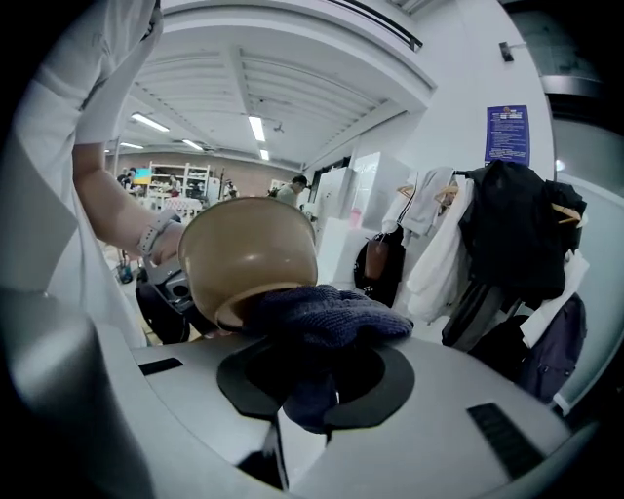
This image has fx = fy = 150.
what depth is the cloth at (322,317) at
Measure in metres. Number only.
0.074
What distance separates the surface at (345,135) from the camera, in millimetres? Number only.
2335
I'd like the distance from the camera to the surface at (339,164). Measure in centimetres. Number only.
321.9
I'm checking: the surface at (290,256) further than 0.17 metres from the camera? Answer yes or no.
no
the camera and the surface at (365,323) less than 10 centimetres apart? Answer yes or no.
yes
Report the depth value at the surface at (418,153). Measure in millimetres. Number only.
1021
